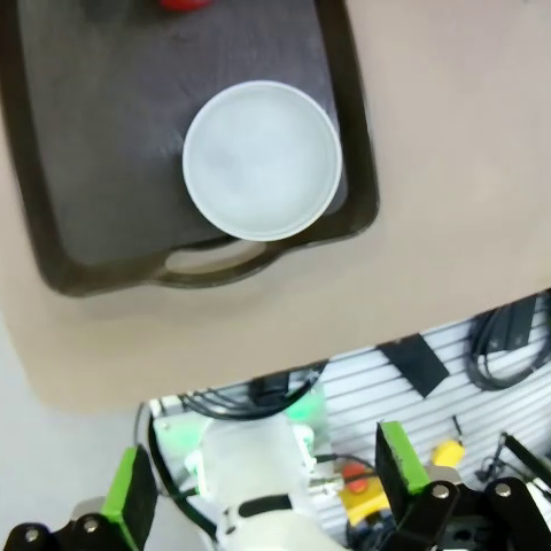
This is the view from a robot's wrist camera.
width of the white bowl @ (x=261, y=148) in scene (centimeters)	12
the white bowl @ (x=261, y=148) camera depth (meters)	0.32
